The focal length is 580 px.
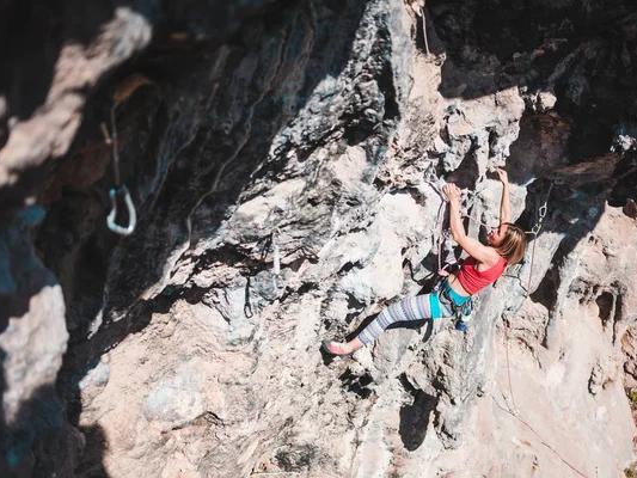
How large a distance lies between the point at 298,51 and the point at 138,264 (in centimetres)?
127

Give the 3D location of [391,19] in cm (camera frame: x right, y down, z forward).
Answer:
(36, -108, 284)

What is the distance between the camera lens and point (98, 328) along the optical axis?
3015 mm

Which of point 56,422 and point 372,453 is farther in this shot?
point 372,453

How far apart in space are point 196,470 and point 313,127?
2.61 meters

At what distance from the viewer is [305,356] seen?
4442 mm

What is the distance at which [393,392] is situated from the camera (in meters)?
5.70

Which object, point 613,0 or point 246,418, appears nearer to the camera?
point 613,0

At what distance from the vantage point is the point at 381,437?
5.87 metres

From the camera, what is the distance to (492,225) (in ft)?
16.2

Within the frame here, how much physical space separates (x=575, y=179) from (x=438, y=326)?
6.25ft

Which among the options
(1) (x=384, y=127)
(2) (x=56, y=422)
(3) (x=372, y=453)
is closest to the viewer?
(2) (x=56, y=422)

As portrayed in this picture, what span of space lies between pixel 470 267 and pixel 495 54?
4.77ft

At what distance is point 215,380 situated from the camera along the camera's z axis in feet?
13.0

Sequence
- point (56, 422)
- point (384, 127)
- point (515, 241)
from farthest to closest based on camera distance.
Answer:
point (515, 241), point (384, 127), point (56, 422)

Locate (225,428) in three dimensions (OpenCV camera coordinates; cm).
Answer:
(-66, 133, 411)

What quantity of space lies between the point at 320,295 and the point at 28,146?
2.64 m

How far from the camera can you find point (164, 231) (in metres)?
2.82

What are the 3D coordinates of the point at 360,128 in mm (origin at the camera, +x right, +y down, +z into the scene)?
(237, -625, 3278)

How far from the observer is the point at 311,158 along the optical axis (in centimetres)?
327

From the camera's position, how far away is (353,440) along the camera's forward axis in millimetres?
5442

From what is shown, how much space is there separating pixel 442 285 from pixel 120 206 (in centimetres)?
270
